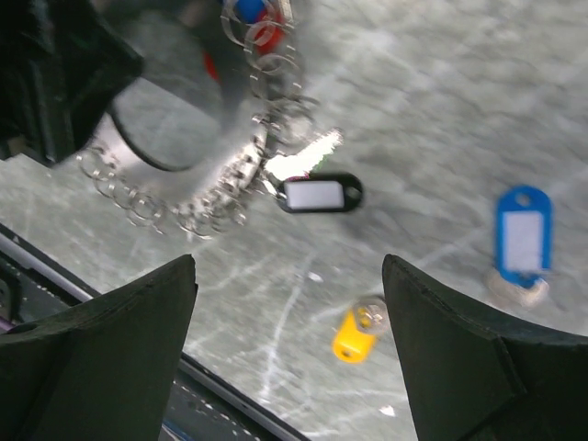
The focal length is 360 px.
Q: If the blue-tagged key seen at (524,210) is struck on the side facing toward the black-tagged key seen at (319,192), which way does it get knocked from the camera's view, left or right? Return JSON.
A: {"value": "right"}
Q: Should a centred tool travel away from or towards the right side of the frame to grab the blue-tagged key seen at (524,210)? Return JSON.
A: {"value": "towards"}
